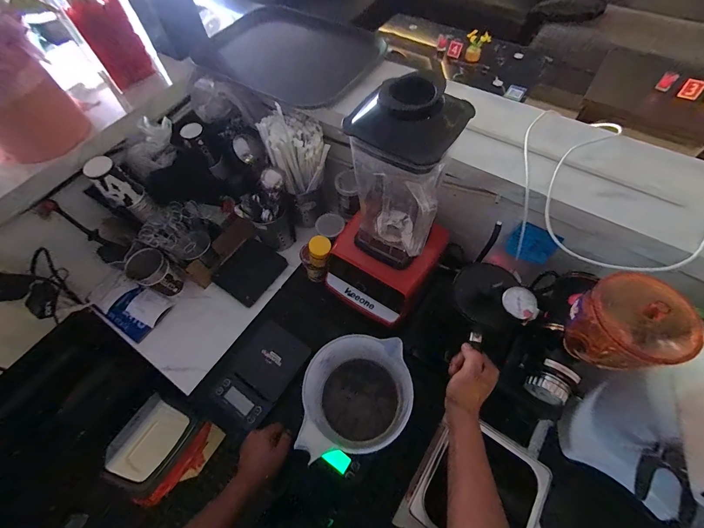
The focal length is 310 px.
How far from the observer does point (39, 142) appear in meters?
0.575

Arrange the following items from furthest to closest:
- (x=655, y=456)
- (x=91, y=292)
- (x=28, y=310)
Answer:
(x=91, y=292)
(x=28, y=310)
(x=655, y=456)

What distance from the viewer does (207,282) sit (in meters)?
0.746

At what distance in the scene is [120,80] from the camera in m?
0.705

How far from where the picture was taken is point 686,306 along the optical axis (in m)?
0.329

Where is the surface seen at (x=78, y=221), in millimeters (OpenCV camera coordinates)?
(-560, -87, 640)

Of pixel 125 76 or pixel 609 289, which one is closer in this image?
pixel 609 289

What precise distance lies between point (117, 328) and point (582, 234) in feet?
3.171

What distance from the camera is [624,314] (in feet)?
1.127

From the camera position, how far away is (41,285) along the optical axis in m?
0.620

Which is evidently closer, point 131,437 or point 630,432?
point 630,432

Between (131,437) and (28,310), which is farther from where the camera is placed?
(131,437)

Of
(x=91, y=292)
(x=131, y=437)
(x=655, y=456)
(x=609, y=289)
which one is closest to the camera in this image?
(x=609, y=289)

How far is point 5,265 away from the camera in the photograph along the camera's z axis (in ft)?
1.879

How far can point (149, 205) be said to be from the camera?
2.259 feet

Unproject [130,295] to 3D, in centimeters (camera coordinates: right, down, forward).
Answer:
(-53.2, 7.6, 75.0)

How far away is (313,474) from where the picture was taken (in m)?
0.547

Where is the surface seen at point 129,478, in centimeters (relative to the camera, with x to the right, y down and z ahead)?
(-63.8, 61.4, 89.5)

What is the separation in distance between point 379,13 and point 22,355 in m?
2.613

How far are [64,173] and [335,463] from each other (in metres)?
0.733

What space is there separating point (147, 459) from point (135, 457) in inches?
1.31

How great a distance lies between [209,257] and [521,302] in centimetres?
64.1

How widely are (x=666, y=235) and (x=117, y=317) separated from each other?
41.50 inches
